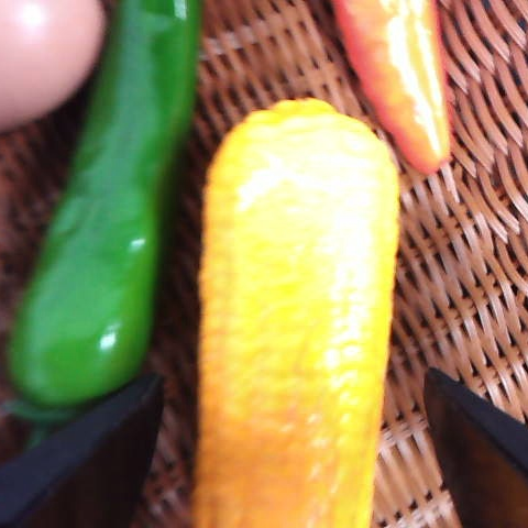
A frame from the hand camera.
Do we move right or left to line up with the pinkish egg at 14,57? Left
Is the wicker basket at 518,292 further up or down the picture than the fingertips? Up
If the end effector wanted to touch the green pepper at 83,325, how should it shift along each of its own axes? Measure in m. Left: 0.051m, up: 0.016m, forward: 0.002m
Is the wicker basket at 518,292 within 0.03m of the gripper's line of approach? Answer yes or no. No
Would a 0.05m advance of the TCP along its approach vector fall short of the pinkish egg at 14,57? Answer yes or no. No
